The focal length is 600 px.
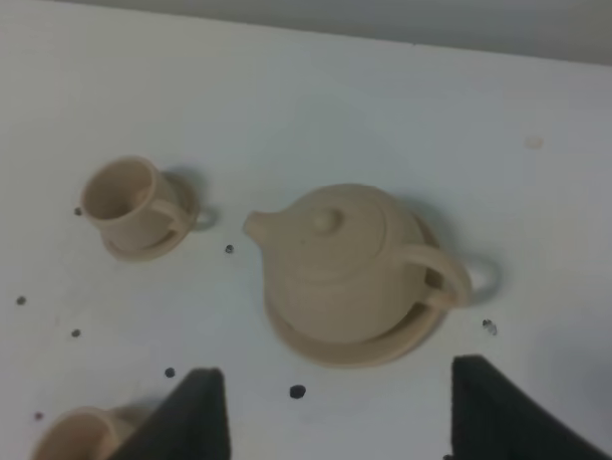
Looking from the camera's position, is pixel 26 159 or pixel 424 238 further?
pixel 26 159

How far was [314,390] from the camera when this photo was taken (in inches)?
13.11

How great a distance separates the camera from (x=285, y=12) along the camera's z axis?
544mm

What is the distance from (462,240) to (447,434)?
111mm

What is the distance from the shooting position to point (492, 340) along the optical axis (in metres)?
0.32

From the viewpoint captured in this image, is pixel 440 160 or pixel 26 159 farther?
pixel 26 159

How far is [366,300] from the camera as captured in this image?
292 mm

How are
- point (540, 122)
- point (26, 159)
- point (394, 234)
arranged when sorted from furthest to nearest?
1. point (26, 159)
2. point (540, 122)
3. point (394, 234)

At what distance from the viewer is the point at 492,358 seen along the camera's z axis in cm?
31.4

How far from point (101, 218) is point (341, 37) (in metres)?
0.23

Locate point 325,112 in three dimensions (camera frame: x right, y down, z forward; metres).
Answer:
(0.014, -0.085, 0.442)

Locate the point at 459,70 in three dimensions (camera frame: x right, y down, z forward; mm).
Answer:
(107, -111, 426)

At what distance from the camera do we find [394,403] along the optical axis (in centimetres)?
31.6

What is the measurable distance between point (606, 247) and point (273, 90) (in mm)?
263

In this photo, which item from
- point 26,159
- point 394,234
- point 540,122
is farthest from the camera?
point 26,159

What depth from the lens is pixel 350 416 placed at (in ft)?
1.05

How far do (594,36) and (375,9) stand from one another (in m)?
0.17

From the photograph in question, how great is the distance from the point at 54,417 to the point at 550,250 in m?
0.31

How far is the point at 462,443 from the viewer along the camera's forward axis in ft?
0.37

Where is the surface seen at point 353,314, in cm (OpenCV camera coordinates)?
(2.3, 4.2, 29.6)

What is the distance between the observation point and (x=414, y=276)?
30.0 cm

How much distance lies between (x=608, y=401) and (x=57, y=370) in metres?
0.32

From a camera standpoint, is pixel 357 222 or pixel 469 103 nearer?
pixel 357 222
